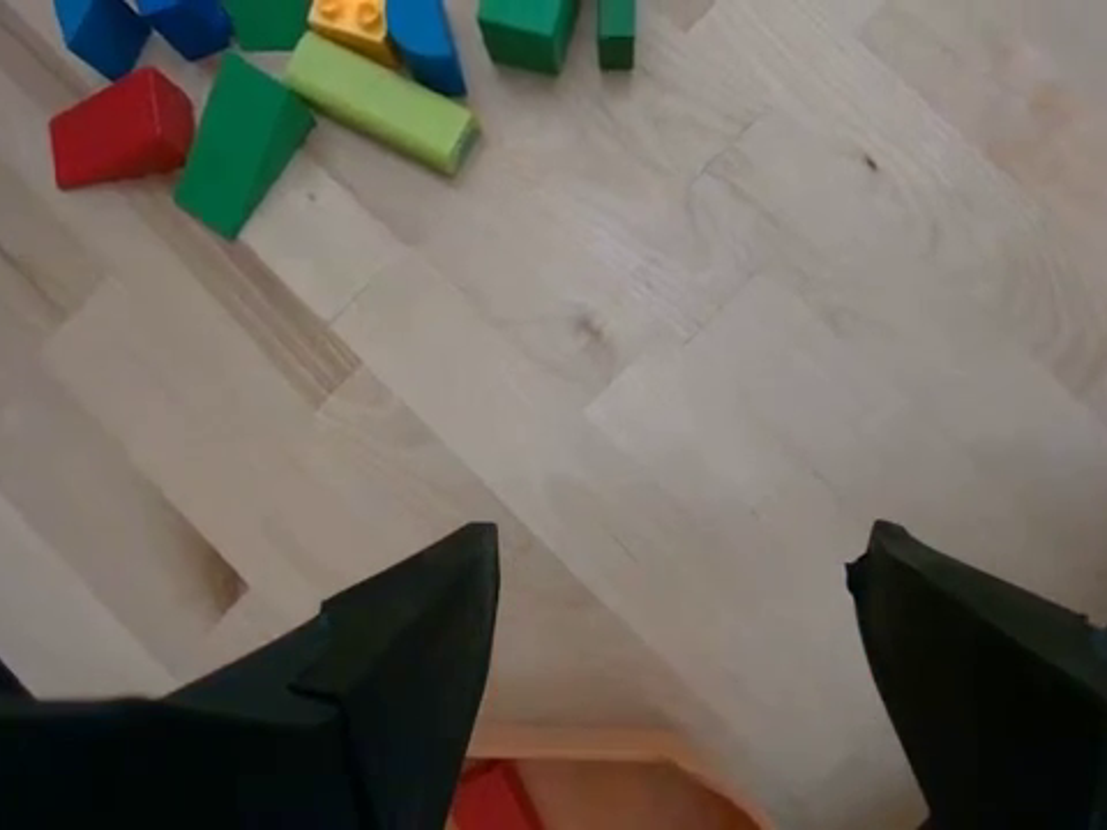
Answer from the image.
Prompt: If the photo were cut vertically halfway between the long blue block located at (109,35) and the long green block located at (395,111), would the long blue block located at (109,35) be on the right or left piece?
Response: Left.

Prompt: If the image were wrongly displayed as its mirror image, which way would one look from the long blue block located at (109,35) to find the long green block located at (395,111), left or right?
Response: Left.

